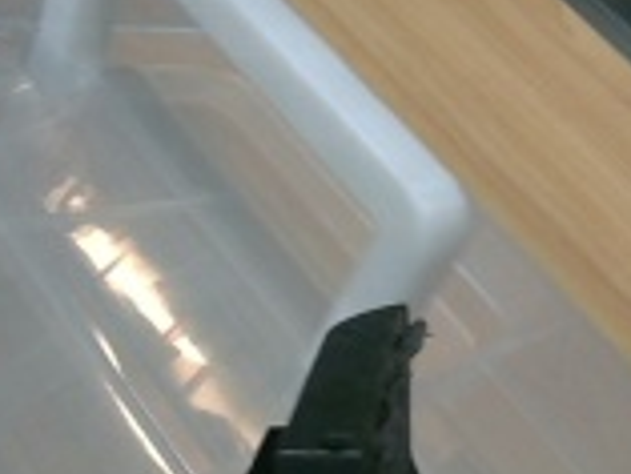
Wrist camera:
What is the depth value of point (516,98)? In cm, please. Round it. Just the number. 51
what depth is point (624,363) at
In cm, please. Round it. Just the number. 42
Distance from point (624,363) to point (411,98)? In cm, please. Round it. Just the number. 20
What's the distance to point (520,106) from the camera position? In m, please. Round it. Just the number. 0.51
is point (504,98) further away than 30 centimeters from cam yes
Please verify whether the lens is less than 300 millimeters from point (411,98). no
